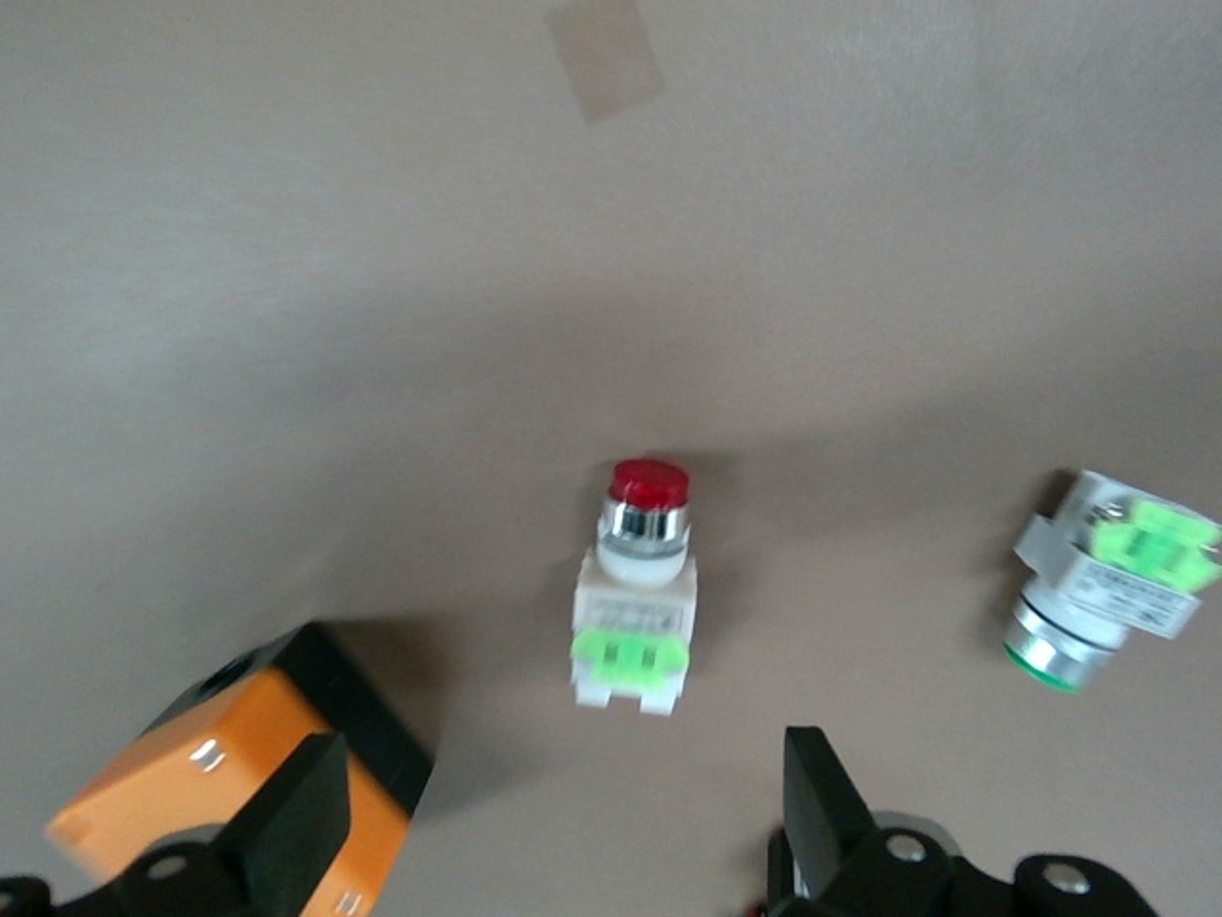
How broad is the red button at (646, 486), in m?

~0.021 metres

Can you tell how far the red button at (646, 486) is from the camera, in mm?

~217 millimetres

